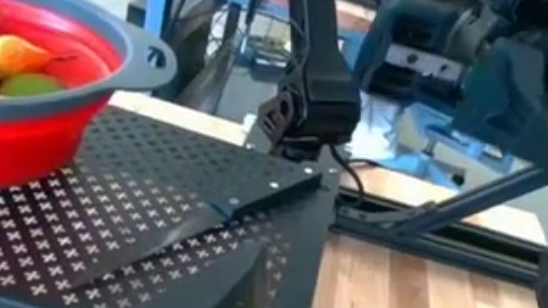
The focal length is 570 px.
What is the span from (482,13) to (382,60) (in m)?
0.070

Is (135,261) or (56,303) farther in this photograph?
(135,261)

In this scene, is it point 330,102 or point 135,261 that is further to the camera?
point 330,102

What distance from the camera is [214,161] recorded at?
17.06 inches

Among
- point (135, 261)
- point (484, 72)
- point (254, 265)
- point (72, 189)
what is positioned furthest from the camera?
point (72, 189)

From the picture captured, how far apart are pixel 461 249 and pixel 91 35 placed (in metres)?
0.448

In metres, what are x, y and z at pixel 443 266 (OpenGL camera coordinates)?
(0.193, -0.128, -0.620)

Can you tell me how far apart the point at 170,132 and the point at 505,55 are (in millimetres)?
266

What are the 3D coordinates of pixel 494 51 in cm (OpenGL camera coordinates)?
(11.7, 5.5, -29.1)

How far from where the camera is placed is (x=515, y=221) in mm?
741

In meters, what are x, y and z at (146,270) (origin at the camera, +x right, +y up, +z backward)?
(-0.069, -0.065, -0.323)

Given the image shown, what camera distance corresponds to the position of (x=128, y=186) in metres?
0.385

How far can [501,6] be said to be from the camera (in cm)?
31.6

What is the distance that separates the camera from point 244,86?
8.366ft

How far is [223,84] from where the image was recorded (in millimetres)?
2488

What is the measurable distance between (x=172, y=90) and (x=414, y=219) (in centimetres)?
152.9

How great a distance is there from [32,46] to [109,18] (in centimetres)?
5.3

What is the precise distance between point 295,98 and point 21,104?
12.46 inches

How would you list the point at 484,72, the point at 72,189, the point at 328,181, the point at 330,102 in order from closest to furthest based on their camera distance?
1. the point at 484,72
2. the point at 72,189
3. the point at 328,181
4. the point at 330,102

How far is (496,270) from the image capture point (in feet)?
2.043

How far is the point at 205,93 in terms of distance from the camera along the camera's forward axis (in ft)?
7.689

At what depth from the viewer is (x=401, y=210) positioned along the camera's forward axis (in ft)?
2.069
